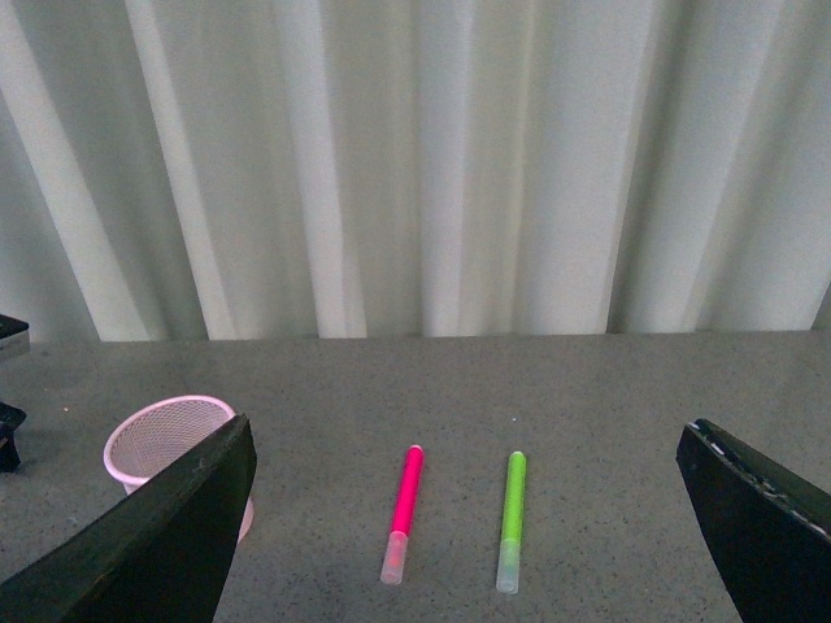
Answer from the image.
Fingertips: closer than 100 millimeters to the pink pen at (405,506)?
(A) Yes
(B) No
(B) No
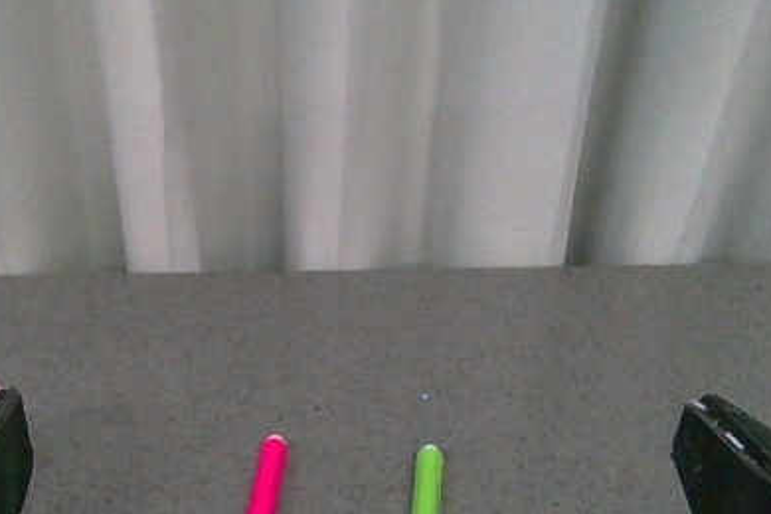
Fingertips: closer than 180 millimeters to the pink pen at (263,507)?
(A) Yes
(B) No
(B) No
